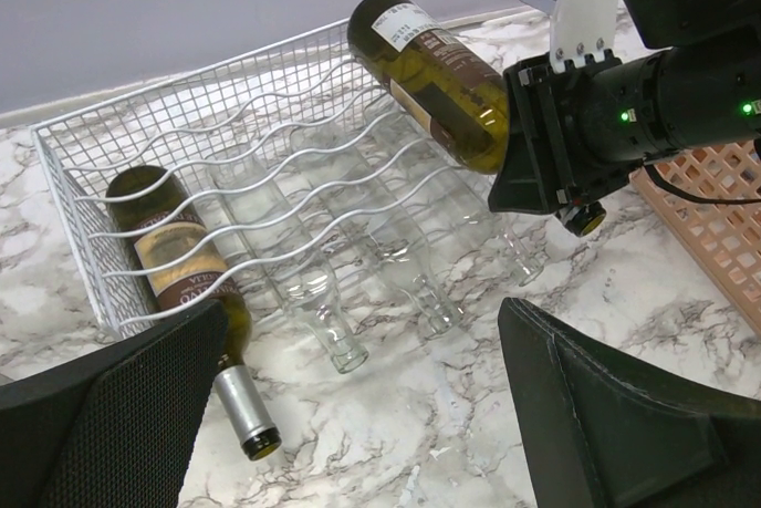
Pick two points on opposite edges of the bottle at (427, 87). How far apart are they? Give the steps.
Physical size ≈ 6.9 cm
Endpoints: (407, 110), (466, 47)
Size in pixels = √((466 - 407)² + (110 - 47)²) = 86 px
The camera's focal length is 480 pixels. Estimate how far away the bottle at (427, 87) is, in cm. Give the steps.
Depth = focal length · physical size / size in pixels = 480 · 6.9 / 86 = 38.5 cm
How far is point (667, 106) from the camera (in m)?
0.244
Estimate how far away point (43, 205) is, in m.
0.524
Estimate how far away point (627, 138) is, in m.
0.269
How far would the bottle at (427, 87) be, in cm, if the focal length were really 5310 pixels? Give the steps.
Depth = focal length · physical size / size in pixels = 5310 · 6.9 / 86 = 426.0 cm
